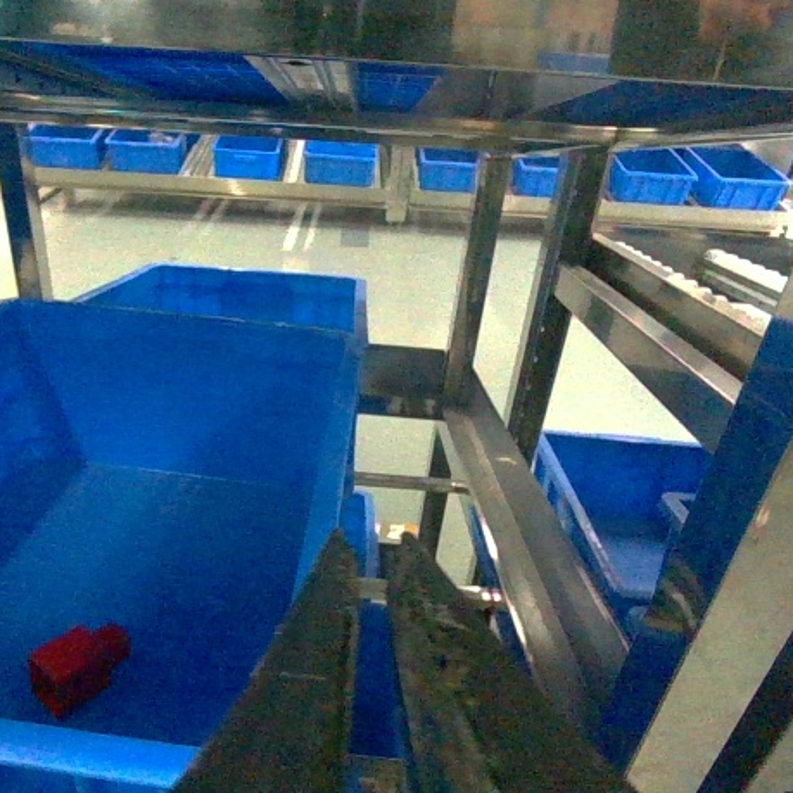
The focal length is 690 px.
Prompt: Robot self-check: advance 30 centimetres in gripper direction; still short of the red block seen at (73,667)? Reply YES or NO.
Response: NO

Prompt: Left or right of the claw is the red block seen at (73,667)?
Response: Left

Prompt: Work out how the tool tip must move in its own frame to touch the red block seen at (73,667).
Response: Left: 15.1 centimetres, down: 27.5 centimetres, forward: 19.4 centimetres

